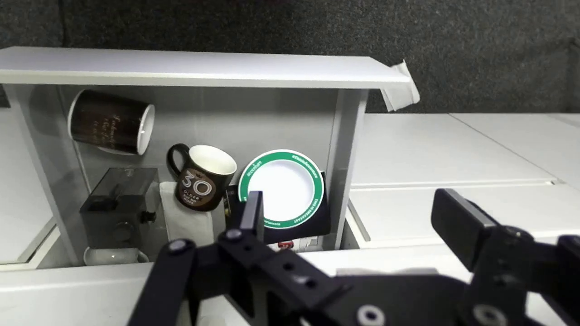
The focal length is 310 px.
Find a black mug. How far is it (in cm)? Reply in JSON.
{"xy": [204, 175], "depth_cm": 52.8}
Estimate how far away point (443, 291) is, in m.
0.081
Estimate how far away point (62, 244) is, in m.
0.587
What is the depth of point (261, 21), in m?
1.104
